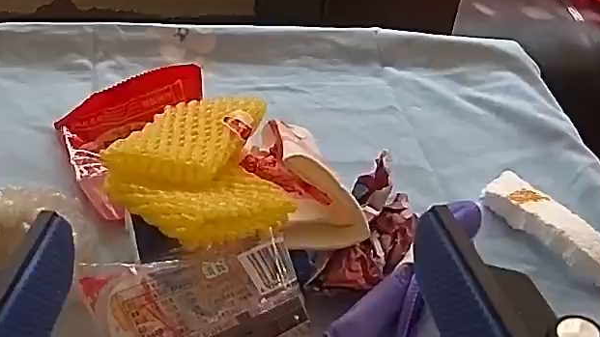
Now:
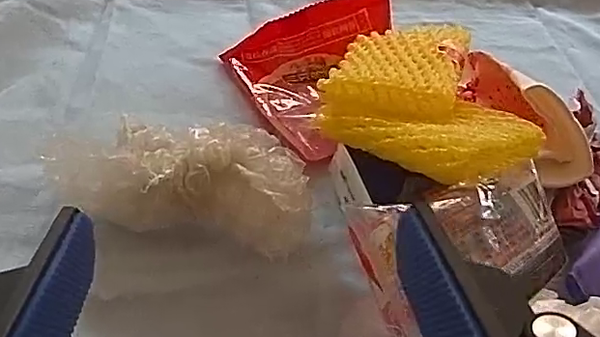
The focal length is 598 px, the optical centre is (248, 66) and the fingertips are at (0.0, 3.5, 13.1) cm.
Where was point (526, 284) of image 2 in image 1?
out of view
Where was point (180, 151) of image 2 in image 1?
out of view
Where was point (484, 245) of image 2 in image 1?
[194, 304]
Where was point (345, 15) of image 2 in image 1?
[162, 86]
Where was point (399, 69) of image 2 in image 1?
[174, 141]
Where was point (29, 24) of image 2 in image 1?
out of view
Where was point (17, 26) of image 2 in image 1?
out of view
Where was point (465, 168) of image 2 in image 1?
[196, 234]
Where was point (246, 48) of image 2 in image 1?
[76, 117]
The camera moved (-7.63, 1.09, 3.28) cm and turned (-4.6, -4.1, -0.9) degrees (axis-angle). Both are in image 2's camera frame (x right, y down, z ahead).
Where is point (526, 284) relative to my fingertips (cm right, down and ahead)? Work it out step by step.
Match in image 1: out of view, so can't triangulate
Depth by eye ~ 16.0 cm
Right of the camera ~ 8.5 cm
Down from the camera ~ 6.7 cm
From the fingertips = (right, down, depth) - fingertips = (8.5, 6.7, 16.0) - (0.0, 3.5, 13.1) = (8.5, 3.2, 2.9) cm
Would closing now pinch that exact spot? no
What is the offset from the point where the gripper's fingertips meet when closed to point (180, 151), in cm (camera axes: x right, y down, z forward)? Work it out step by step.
Match in image 1: out of view, so can't triangulate
Depth by eye ~ 21.7 cm
Right of the camera = (x - centre x) * depth / focal length = (180 - 248) * 21.7 / 598 = -2.5 cm
Down from the camera = (y - centre y) * depth / focal length = (151 - 66) * 21.7 / 598 = 3.1 cm
From the fingertips = (right, down, depth) - fingertips = (-2.5, 3.1, 21.7) - (0.0, 3.5, 13.1) = (-2.5, -0.4, 8.6) cm
Would closing now pinch that exact spot? no
